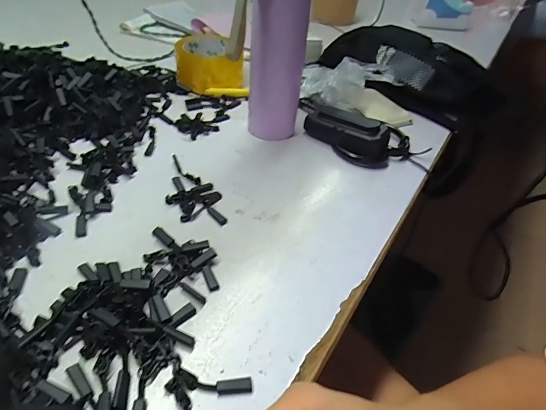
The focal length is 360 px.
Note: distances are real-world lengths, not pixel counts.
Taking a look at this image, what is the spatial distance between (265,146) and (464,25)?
2.540ft

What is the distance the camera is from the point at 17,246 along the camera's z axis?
30.8cm

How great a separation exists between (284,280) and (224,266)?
5.4 cm

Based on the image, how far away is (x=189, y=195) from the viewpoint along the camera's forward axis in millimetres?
377

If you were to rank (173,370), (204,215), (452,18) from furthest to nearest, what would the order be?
(452,18)
(204,215)
(173,370)

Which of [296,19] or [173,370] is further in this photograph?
[296,19]

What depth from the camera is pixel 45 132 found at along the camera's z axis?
429 mm

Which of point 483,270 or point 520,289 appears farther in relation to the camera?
point 520,289

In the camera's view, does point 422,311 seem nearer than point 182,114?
No

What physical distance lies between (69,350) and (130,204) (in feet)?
0.502

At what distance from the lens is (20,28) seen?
39.70 inches

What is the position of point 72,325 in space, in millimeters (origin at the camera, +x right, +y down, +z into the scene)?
(-146, 88, 263)

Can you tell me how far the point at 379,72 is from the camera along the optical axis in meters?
0.533

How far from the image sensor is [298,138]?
48.2cm

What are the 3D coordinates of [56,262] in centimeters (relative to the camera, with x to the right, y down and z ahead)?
(-18.4, 4.9, 30.7)

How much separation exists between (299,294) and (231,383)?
9.0 cm

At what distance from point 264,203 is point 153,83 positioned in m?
0.293

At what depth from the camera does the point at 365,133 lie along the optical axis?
44.4 cm

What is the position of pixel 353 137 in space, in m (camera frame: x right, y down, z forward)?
(0.100, -0.084, 0.450)

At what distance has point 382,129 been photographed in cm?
44.1

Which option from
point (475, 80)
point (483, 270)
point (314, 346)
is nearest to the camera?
point (314, 346)

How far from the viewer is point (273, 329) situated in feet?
0.917

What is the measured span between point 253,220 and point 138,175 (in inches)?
5.53
